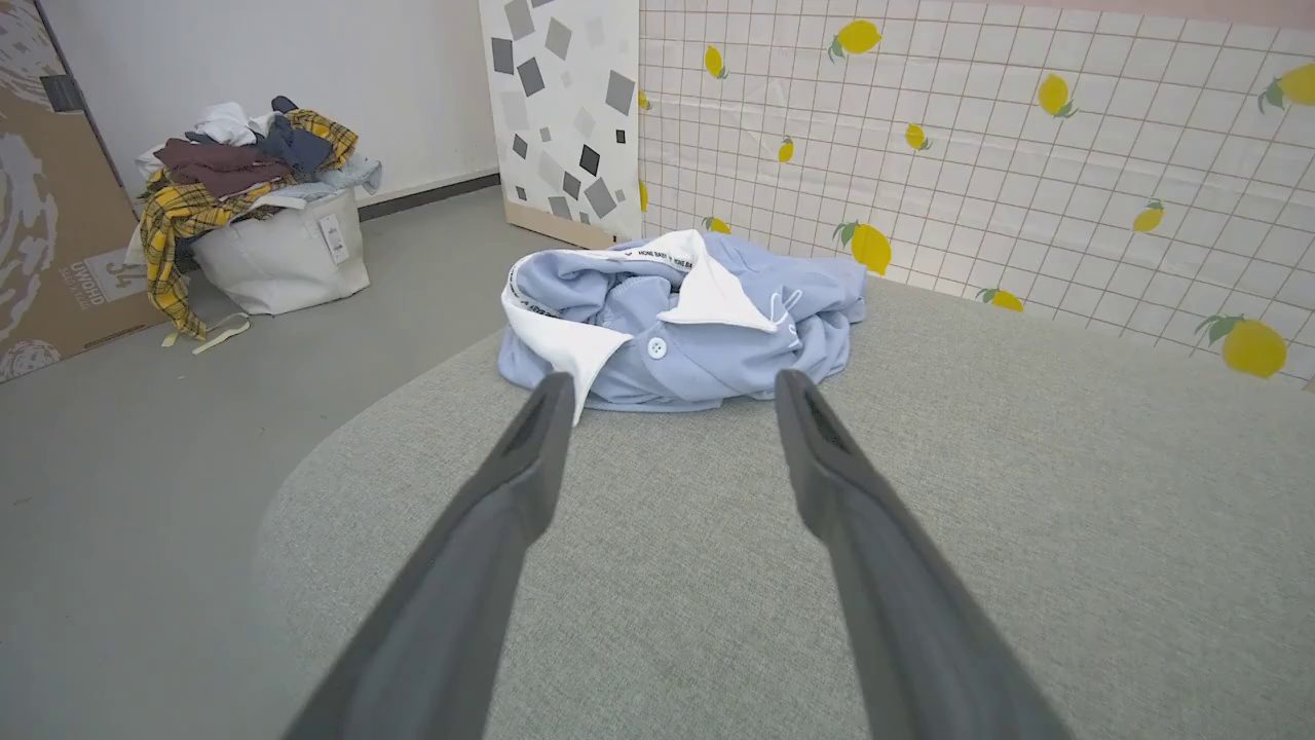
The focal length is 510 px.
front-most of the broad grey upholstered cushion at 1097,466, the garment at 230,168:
broad grey upholstered cushion
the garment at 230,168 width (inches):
3.8
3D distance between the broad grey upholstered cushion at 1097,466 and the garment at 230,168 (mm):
1286
